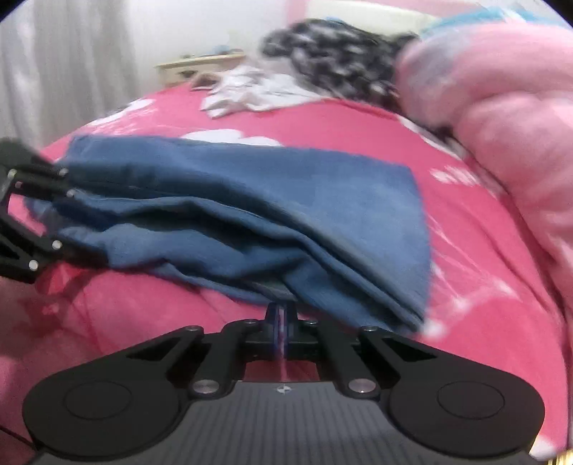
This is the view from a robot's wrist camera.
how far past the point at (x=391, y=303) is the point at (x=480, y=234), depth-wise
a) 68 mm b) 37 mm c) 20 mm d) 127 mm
a) 68 mm
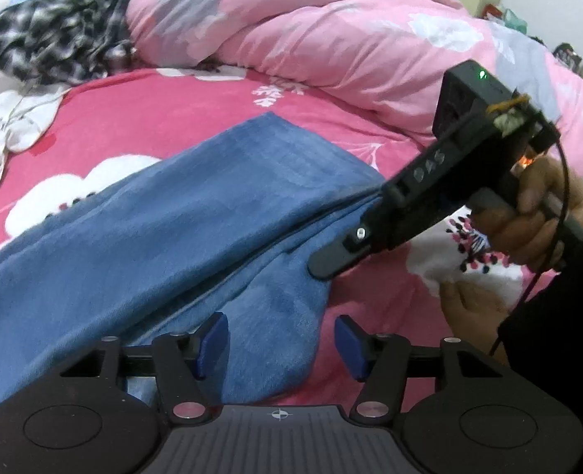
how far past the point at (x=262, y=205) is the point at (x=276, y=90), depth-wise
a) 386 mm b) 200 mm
b) 200 mm
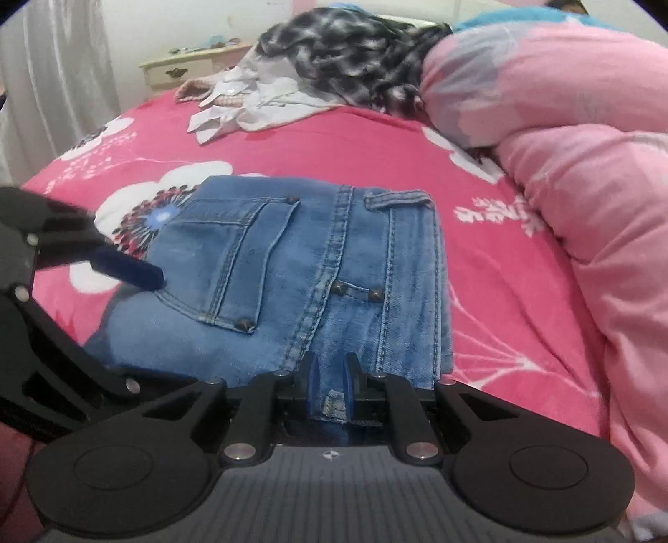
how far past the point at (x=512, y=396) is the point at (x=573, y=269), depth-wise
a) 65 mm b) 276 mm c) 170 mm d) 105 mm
a) 65 mm
